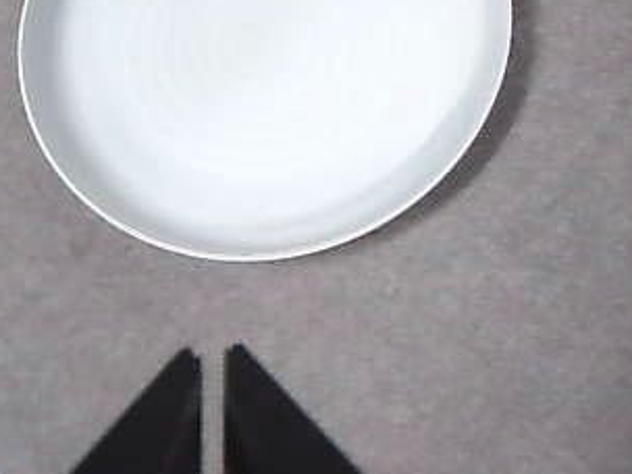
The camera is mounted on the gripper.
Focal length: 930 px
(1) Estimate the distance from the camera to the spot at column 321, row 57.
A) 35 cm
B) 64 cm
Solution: A)
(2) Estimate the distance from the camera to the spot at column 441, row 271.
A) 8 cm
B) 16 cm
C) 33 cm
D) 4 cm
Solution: C)
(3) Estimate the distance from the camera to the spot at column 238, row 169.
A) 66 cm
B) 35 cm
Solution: B)
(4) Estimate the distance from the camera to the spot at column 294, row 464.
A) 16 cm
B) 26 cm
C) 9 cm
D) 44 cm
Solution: C)
